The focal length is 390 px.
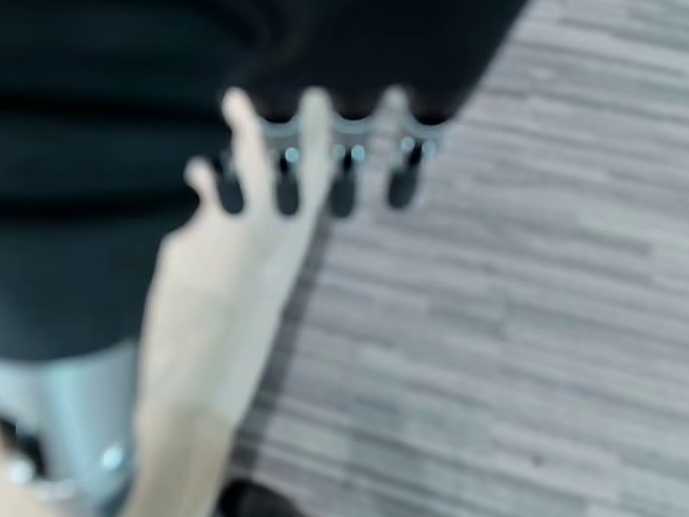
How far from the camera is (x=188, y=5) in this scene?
7.1 centimetres

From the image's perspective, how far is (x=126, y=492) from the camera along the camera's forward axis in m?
0.227

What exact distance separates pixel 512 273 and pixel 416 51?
25.63 inches

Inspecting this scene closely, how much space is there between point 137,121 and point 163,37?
0.021 meters

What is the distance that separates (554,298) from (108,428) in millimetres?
678

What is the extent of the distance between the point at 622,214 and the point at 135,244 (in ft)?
2.774

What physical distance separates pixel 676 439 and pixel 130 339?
71.7 centimetres

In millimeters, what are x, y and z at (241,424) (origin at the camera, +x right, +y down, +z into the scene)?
(-155, 252, 569)

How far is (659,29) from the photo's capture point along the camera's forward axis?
981 mm

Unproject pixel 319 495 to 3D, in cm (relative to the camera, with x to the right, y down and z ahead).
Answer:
(-3.5, 33.2, 52.8)

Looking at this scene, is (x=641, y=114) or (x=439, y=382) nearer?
(x=439, y=382)

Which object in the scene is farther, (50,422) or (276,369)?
(276,369)

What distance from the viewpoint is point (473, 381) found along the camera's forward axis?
59.6 cm

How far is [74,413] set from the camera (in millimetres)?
137

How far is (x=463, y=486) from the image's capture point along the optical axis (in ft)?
1.743

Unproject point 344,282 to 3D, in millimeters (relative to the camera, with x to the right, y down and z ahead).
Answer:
(0, 43, 679)

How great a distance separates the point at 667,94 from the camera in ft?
2.883

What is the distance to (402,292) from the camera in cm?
66.9

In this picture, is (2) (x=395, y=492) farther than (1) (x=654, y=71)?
No

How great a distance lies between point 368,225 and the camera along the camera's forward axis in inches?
28.94

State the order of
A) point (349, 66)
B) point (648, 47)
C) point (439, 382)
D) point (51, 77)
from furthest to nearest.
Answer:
1. point (648, 47)
2. point (439, 382)
3. point (349, 66)
4. point (51, 77)

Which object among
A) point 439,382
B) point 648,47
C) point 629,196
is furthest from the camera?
point 648,47

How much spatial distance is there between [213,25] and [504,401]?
2.053ft
